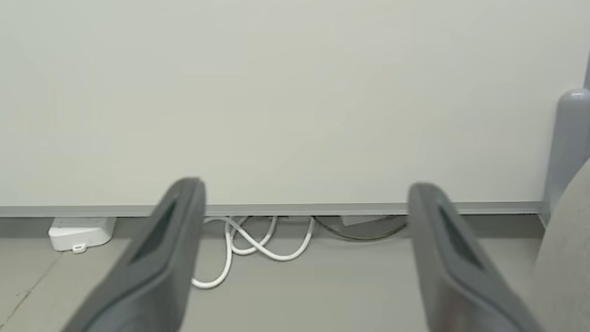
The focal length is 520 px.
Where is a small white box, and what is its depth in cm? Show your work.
Location: (77, 235)
Opposite edges: (49, 235), (111, 234)
Apparent size = sqrt((111 - 49)^2 + (235 - 234)^2) = 62 px
Physical size ≈ 9.8 cm
Distance from the camera = focal length * physical size / apparent size = 520 * 9.8 / 62 = 82.2 cm
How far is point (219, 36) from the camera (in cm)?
62.7
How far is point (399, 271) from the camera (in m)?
0.731
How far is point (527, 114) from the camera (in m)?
0.636
